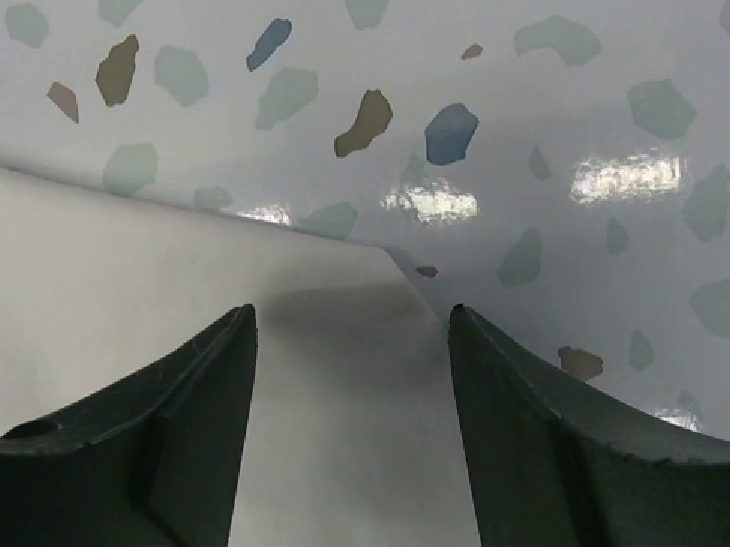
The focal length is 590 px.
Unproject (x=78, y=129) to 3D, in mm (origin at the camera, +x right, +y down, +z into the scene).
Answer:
(-84, -42, 168)

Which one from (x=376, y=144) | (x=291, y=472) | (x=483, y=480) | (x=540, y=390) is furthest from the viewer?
(x=291, y=472)

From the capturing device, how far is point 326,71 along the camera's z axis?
0.494 feet

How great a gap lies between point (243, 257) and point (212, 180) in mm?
23

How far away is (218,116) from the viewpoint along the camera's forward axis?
15.9cm

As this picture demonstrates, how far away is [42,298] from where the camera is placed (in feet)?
0.59

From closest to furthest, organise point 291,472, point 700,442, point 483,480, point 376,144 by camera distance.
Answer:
point 700,442 < point 483,480 < point 376,144 < point 291,472

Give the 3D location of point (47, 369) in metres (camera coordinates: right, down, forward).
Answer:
(-0.100, 0.030, 0.184)

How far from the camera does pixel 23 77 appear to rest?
17.0 cm

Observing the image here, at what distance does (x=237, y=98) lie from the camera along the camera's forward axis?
157mm

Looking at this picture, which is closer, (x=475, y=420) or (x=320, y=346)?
(x=475, y=420)

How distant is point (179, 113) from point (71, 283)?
0.06 meters

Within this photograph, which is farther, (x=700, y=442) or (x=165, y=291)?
(x=165, y=291)

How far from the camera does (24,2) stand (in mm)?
166

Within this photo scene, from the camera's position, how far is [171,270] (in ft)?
0.56

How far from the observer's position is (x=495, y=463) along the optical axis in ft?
0.34

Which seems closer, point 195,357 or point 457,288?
point 195,357

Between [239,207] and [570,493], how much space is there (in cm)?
11.8

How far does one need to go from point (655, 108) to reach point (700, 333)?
5.5cm

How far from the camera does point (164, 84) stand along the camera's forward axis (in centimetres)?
16.1

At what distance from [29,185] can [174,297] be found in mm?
57

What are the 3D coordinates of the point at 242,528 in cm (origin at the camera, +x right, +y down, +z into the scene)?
(-3.7, 7.6, 17.8)

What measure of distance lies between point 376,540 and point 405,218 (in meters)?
0.09
